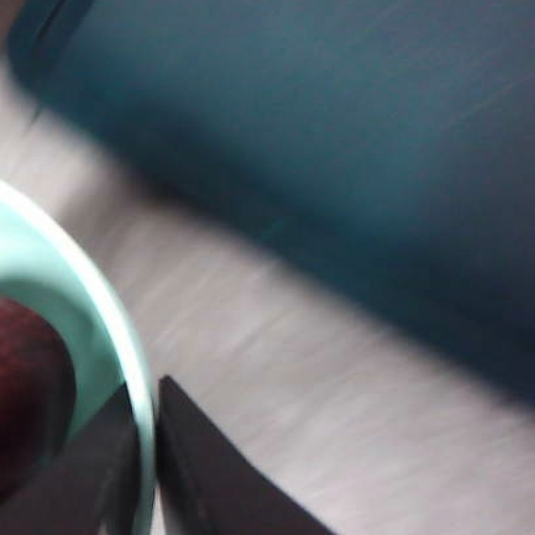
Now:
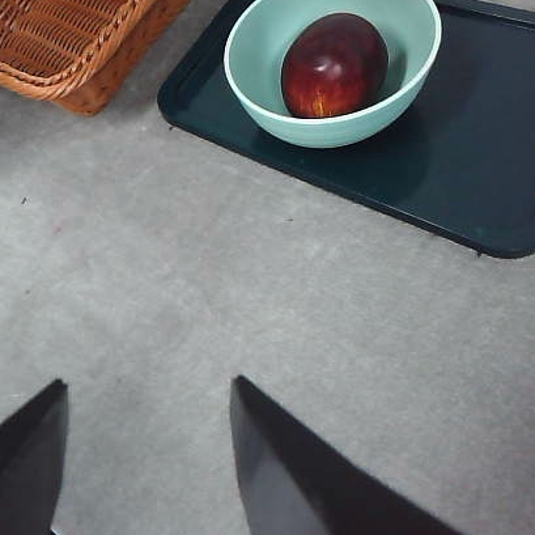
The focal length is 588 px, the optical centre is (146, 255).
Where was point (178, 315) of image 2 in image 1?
hidden
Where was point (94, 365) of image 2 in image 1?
out of view
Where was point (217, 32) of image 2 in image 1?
out of view
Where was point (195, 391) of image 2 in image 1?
out of view
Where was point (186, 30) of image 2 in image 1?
out of view
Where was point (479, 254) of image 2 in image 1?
out of view
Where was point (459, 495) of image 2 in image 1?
out of view
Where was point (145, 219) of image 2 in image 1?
out of view
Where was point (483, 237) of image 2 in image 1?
out of view
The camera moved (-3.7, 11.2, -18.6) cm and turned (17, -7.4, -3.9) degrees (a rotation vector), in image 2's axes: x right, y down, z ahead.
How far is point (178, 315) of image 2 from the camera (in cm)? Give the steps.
In image 1: hidden, so can't triangulate
Depth ≈ 35.7 cm
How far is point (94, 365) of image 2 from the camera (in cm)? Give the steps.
In image 1: out of view, so can't triangulate
Depth ≈ 36.0 cm
